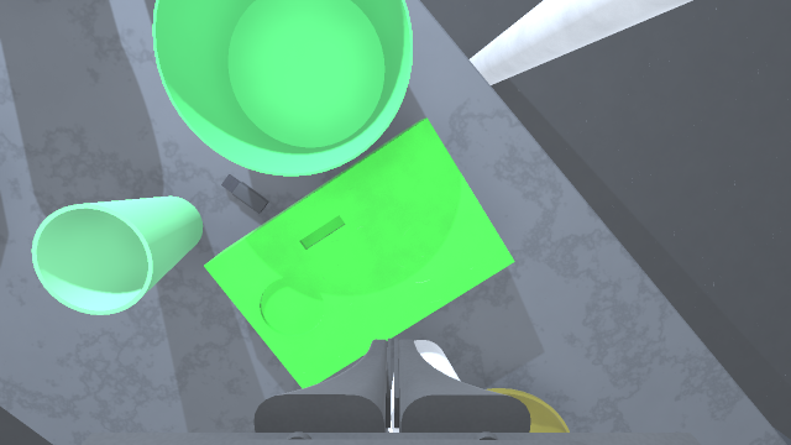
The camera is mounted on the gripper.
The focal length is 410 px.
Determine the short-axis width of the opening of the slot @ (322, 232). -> 0.9 centimeters
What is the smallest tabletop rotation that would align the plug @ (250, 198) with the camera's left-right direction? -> 38 deg
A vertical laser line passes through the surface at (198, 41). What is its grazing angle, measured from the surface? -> 11 deg
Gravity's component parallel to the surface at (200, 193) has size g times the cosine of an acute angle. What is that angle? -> 90 deg
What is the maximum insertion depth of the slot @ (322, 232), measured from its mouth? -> 0.5 centimeters
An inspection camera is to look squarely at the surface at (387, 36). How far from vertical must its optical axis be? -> 77 deg
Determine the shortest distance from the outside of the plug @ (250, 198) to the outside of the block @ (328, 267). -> 1.0 centimeters
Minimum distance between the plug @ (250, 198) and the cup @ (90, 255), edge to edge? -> 3.4 centimeters
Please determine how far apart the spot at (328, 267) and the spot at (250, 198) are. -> 9.7 centimeters
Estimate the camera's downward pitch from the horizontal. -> 78 deg
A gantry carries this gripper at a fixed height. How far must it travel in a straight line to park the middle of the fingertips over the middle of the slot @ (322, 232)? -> 5.1 centimeters
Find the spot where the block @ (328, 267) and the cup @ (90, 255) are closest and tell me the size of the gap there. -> 1.8 centimeters
